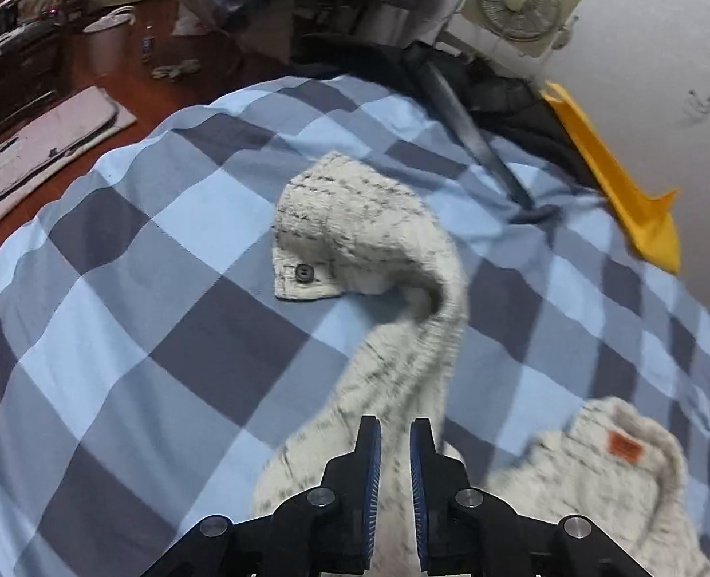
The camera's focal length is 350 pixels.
**From where the camera is, is the spot at (545, 274) the more distant one compared to the spot at (363, 71)?**
No.

**From where the camera is, is the spot at (557, 54) the more distant one compared to the spot at (335, 339)?**
Yes.

**From where the camera is, is the spot at (524, 386) the more distant one compared to the spot at (626, 200)?**
No.

